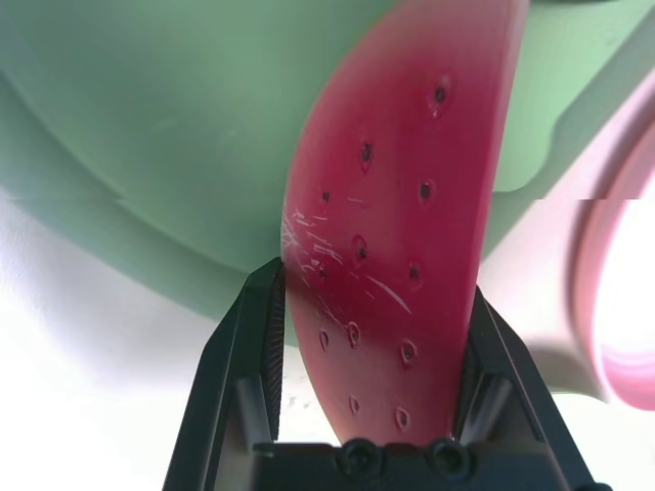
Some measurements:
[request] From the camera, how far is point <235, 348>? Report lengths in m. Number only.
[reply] 0.085
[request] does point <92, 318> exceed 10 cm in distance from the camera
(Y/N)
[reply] Y
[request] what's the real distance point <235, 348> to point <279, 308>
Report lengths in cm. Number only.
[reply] 2.6
